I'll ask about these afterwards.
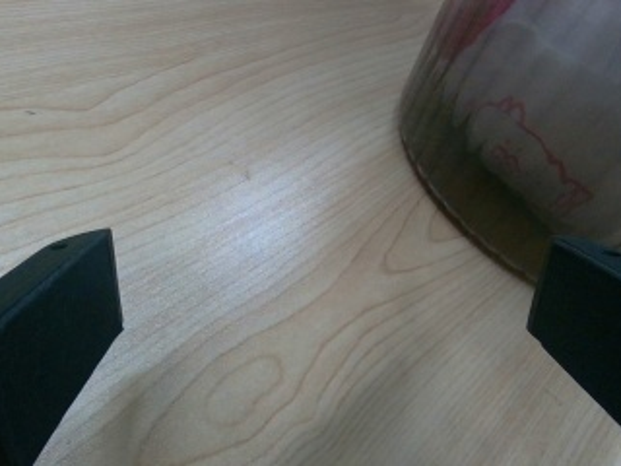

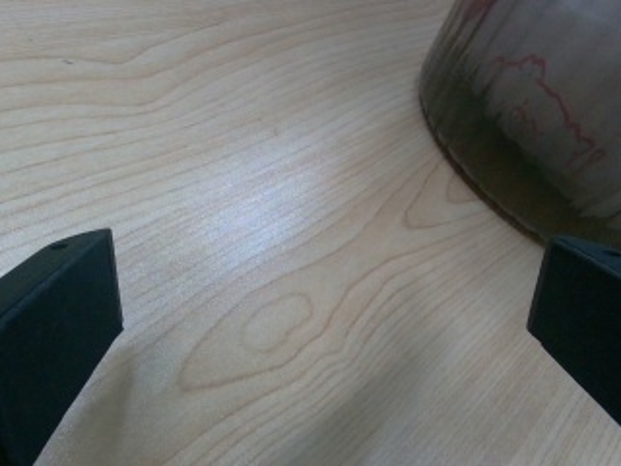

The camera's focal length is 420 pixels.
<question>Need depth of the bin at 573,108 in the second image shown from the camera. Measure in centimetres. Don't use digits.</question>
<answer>fifteen centimetres</answer>
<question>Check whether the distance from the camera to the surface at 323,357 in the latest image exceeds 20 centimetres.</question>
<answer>no</answer>
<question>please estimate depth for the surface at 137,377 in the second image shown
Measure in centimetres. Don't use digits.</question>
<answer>ten centimetres</answer>
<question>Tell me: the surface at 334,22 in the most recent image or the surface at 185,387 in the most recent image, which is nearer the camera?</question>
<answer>the surface at 185,387 in the most recent image</answer>
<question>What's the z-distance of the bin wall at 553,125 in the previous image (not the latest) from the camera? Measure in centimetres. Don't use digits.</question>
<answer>fourteen centimetres</answer>
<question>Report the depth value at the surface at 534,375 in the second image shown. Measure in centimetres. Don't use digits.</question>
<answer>fourteen centimetres</answer>
